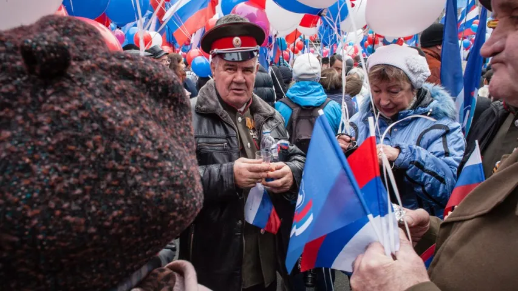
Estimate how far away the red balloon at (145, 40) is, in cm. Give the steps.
Endpoints: (133, 39), (151, 39)
Real span ≈ 30.2 cm
Span in pixels = 151 - 133 = 18 px
Focal length ≈ 350 px
Distance from the camera = focal length * real span / span in pixels = 350 * 30.2 / 18 = 587.2 cm
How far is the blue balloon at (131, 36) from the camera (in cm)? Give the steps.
Endpoints: (133, 26), (128, 43)
Real span ≈ 37.3 cm
Span in pixels = sqrt((133 - 128)^2 + (43 - 26)^2) = 18 px
Distance from the camera = focal length * real span / span in pixels = 350 * 37.3 / 18 = 725.3 cm
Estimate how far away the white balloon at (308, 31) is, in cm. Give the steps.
Endpoints: (296, 28), (317, 30)
Real span ≈ 32.4 cm
Span in pixels = sqrt((317 - 296)^2 + (30 - 28)^2) = 21 px
Distance from the camera = focal length * real span / span in pixels = 350 * 32.4 / 21 = 540.0 cm
